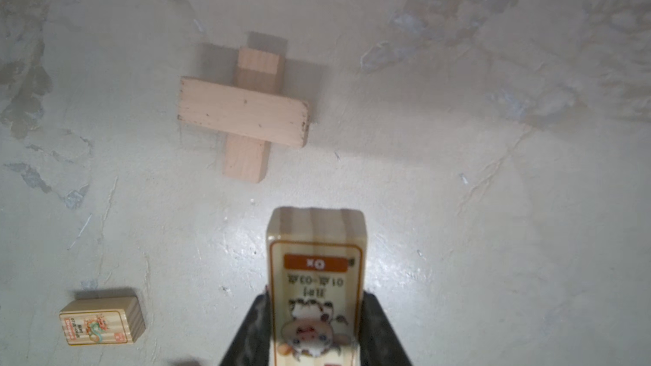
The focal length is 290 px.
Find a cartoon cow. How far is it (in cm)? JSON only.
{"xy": [309, 335], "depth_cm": 7.5}
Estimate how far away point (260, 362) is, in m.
0.074
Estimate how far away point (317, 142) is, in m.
0.188
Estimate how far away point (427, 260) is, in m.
0.191
